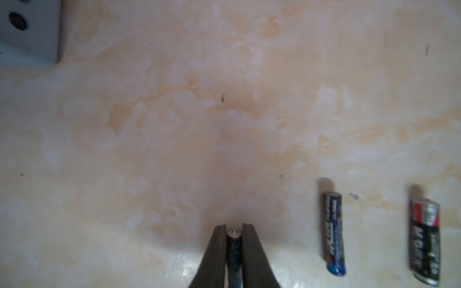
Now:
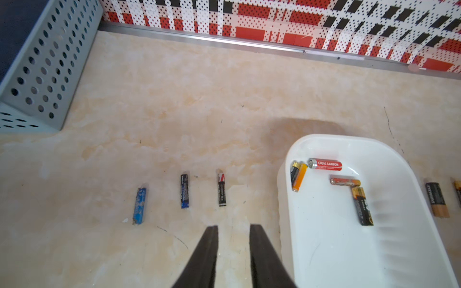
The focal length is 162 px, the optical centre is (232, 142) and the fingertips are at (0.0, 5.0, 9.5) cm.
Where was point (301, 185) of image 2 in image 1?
out of view
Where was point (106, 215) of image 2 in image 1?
[175, 254]
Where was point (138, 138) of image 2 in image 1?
[218, 90]
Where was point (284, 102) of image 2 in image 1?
out of view
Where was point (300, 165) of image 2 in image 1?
out of view
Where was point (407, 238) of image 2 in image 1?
out of view
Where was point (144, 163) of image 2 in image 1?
[237, 151]
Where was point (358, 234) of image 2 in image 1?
out of view
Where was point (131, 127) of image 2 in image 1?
[199, 61]
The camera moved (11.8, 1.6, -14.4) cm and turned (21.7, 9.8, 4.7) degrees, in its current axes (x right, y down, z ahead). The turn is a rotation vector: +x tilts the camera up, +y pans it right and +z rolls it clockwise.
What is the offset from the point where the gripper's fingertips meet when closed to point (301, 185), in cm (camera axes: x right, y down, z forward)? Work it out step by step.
In image 1: out of view, so can't triangulate
Estimated depth ≈ 24.7 cm
Right of the camera ≈ 10.5 cm
Down from the camera ≈ 6.1 cm
From the fingertips = (right, down, depth) − fingertips = (10.5, 6.1, 24.7) − (0.0, 5.0, 9.5) = (10.5, 1.1, 15.2) cm
Is that point where the fingertips would close? no
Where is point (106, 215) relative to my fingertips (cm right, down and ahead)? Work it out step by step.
In image 1: (175, 254)
Lens distortion: small
With the camera's turn undone = (175, 254) rotated by (-21.7, -9.8, -4.7) degrees = (119, 420)
Disparity in y = 420 − 215 = 205 px
Pixels from centre = 420 − 142 = 278 px
Depth = (focal length × move down − pixels from centre × move ahead) ÷ disparity = (162 × 1.6 − 278 × (-14.4)) ÷ 205 = (259.2 − (-4003.2)) ÷ 205 = 4262.4 ÷ 205 = 20.8 cm
Right of the camera ≈ -16.3 cm
Down from the camera ≈ 8.8 cm
From the fingertips = (right, down, depth) − fingertips = (-16.3, 8.8, 20.8) − (0.0, 5.0, 9.5) = (-16.3, 3.8, 11.3) cm
Is that point where the fingertips would close? no
